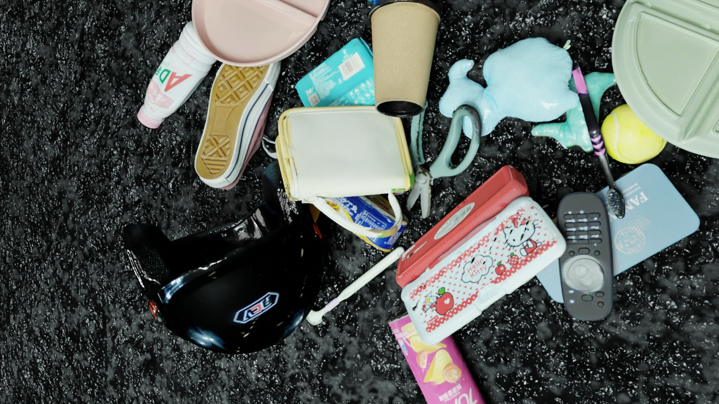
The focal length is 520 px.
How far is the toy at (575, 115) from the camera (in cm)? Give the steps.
Opposite edges: (592, 72), (565, 147)
Physical size: about 9.3 cm
Apparent size = sqrt((592 - 565)^2 + (147 - 72)^2) = 80 px
Depth = focal length * physical size / apparent size = 520 * 9.3 / 80 = 60.5 cm
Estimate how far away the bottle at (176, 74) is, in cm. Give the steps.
Opposite edges: (200, 38), (143, 125)
Physical size: about 16.8 cm
Apparent size = sqrt((200 - 143)^2 + (125 - 38)^2) = 104 px
Depth = focal length * physical size / apparent size = 520 * 16.8 / 104 = 84.0 cm
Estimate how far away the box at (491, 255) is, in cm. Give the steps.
Opposite edges: (407, 313), (544, 211)
Physical size: about 20.2 cm
Apparent size = sqrt((544 - 407)^2 + (313 - 211)^2) = 171 px
Depth = focal length * physical size / apparent size = 520 * 20.2 / 171 = 61.4 cm
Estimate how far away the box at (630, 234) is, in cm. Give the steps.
Opposite edges: (536, 276), (679, 193)
Physical size: about 18.4 cm
Apparent size = sqrt((679 - 536)^2 + (276 - 193)^2) = 165 px
Depth = focal length * physical size / apparent size = 520 * 18.4 / 165 = 58.0 cm
